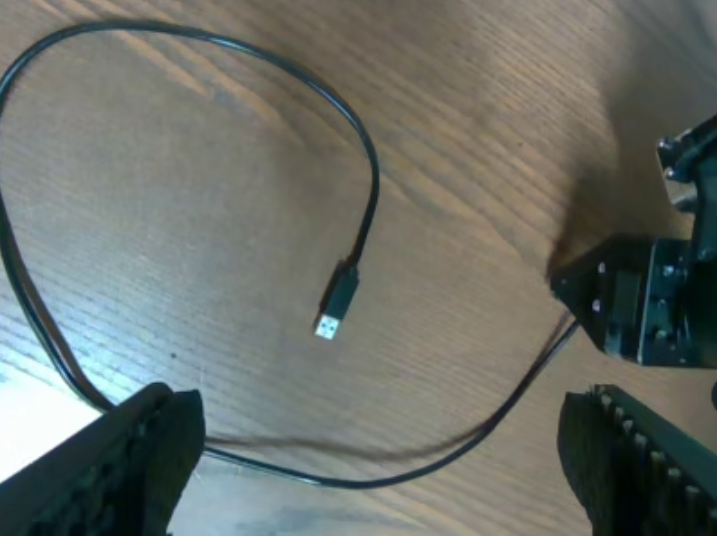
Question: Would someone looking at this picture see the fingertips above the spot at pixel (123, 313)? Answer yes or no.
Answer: No

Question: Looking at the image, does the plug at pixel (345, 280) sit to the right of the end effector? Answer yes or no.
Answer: No

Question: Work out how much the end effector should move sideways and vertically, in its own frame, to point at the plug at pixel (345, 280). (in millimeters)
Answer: left 22, down 120

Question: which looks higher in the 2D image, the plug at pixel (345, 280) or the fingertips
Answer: The plug at pixel (345, 280)

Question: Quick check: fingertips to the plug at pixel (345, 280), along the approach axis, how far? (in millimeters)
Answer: 228

